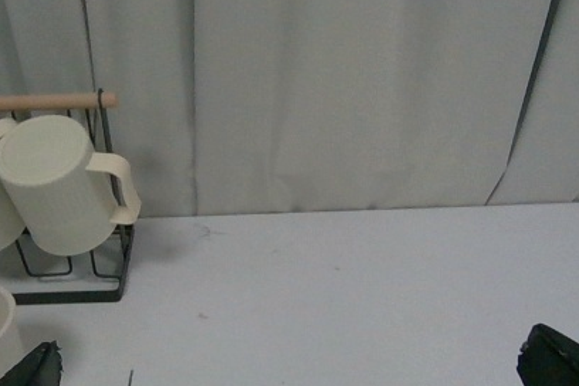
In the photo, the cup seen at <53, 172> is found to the left of the gripper.
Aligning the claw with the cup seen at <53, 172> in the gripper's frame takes 134mm to the left and 110mm down.
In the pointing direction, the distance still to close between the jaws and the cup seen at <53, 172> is 303mm.
